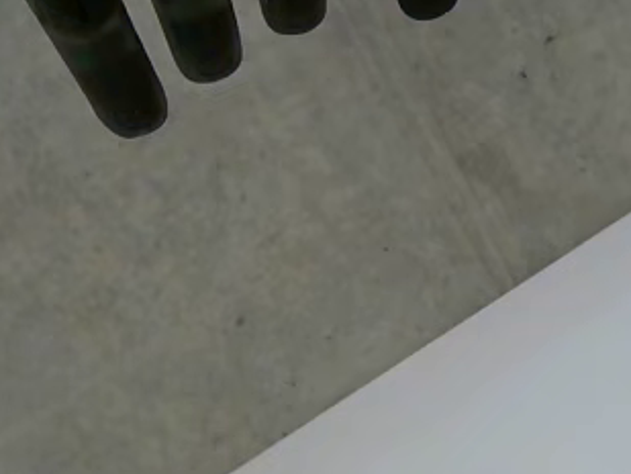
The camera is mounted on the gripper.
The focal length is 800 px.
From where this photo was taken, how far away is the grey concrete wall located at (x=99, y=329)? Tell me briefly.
The grey concrete wall located at (x=99, y=329) sits 0.635 metres from the camera.
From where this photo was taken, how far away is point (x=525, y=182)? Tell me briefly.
Point (x=525, y=182) sits 0.681 metres from the camera.
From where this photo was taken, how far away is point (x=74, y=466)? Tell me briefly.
Point (x=74, y=466) sits 0.636 metres from the camera.
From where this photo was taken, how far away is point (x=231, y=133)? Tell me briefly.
Point (x=231, y=133) sits 0.645 metres from the camera.
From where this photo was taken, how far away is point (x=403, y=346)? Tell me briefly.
Point (x=403, y=346) sits 0.668 metres from the camera.
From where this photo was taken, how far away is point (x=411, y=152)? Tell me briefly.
Point (x=411, y=152) sits 0.665 metres from the camera.
